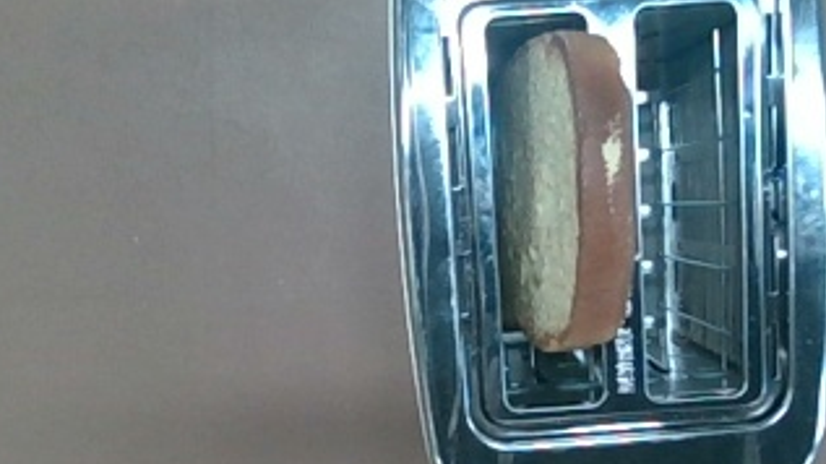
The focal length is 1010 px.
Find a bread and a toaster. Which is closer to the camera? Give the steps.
Bread: pixel (566, 108), depth ≈ 31.4 cm
Toaster: pixel (657, 436), depth ≈ 36.9 cm
Depths: 31.4 < 36.9
Answer: bread
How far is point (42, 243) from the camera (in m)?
0.54
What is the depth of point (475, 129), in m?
0.36
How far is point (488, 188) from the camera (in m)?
0.36
